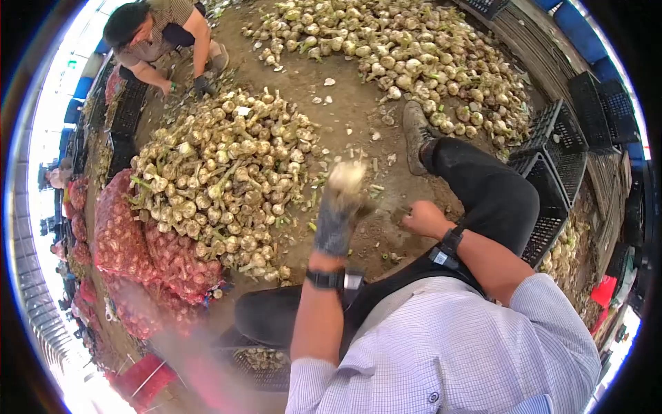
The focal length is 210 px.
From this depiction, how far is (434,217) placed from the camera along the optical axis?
16.88 inches

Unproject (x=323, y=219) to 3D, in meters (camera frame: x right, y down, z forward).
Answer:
(-0.017, 0.007, 0.346)

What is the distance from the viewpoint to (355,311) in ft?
1.391

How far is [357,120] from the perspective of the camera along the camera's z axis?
722mm

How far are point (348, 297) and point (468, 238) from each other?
25.7cm

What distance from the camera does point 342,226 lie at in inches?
12.54

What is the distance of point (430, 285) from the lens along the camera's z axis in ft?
1.200

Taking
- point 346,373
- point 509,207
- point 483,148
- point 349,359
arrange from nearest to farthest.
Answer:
point 346,373 → point 349,359 → point 509,207 → point 483,148

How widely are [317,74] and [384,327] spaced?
0.861 metres

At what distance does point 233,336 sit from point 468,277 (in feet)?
3.183

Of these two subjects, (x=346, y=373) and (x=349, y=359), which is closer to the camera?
(x=346, y=373)

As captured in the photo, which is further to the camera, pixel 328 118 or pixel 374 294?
pixel 328 118

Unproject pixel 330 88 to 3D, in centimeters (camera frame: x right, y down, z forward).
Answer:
(-1.1, -48.9, 71.3)

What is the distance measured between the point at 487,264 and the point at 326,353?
0.341m

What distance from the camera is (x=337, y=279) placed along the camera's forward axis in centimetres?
34.5

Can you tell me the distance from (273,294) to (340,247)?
0.225 m

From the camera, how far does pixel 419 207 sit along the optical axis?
0.463 meters

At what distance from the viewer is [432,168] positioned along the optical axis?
589mm

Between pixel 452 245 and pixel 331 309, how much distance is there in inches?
10.60

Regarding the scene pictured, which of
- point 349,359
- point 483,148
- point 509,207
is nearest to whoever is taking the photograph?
point 349,359

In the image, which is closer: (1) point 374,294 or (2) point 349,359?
(2) point 349,359

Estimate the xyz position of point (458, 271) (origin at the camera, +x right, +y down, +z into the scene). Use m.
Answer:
(0.258, 0.118, 0.372)

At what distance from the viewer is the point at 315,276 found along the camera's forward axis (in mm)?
345
